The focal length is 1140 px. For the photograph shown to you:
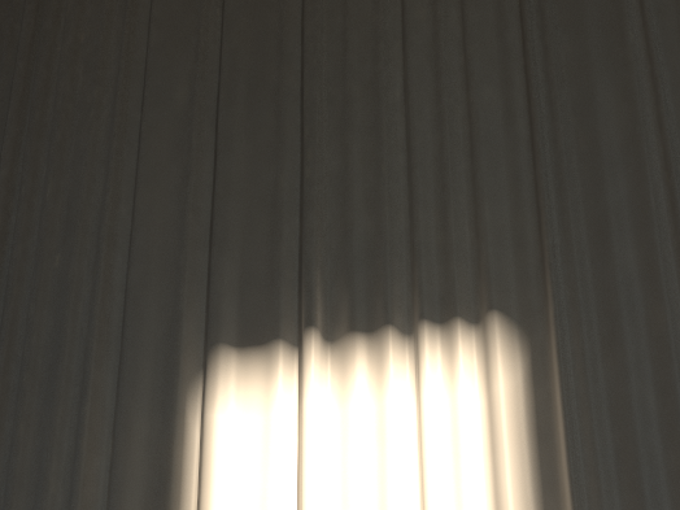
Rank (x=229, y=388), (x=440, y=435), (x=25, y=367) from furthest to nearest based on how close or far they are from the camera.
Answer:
1. (x=25, y=367)
2. (x=229, y=388)
3. (x=440, y=435)

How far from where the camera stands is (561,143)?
22.1 ft

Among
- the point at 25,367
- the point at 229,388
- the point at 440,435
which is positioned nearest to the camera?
the point at 440,435

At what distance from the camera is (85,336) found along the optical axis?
6.92m

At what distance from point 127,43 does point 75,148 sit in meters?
0.86

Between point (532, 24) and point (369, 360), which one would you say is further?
point (532, 24)

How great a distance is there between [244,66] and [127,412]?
2.50 meters

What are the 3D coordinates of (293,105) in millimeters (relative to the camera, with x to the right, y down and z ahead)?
(-294, -926, 7425)

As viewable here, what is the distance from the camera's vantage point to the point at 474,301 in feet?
21.0

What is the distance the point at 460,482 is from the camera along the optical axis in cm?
579

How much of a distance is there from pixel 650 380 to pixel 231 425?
2265mm

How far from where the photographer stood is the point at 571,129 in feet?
22.3

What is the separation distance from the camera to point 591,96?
685 cm

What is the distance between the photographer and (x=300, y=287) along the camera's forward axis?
6.73m

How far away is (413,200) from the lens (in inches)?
267

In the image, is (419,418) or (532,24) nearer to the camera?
(419,418)

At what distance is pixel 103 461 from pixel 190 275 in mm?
1235

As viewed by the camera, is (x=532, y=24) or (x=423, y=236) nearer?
(x=423, y=236)

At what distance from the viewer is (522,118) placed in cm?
693

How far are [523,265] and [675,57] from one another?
1.56m

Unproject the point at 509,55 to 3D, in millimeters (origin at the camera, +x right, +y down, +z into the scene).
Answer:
(1019, -1185, 7180)

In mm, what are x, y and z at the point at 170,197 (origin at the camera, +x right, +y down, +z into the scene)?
(-1069, -351, 7301)

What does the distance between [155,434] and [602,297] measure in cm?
259
